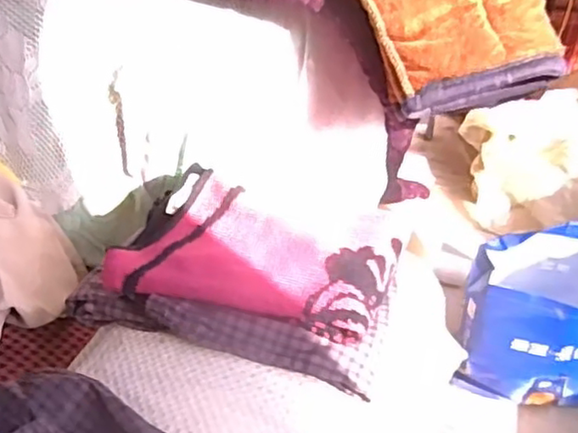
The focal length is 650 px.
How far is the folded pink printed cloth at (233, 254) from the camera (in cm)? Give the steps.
Endpoints: (111, 249), (378, 312)
Physical size ≈ 27.5 cm
Apparent size = √((378 − 111)² + (312 − 249)²) = 274 px
Depth = focal length × physical size / apparent size = 650 × 27.5 / 274 = 65.2 cm
